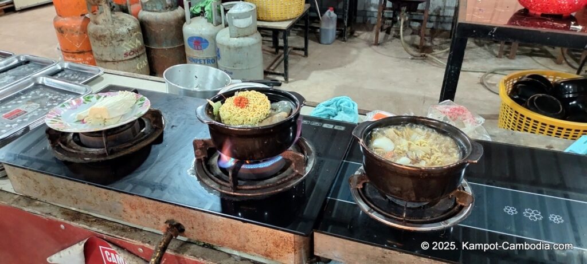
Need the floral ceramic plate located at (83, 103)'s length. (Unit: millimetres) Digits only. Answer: 238
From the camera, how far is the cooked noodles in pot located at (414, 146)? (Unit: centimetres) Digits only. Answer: 94.2
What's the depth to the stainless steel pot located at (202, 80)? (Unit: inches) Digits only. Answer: 67.4
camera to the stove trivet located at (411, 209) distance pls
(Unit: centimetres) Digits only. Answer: 94.0
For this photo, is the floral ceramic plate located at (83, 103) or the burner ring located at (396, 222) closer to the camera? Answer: burner ring
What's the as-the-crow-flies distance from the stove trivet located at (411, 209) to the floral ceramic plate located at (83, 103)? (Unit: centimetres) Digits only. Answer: 79.7
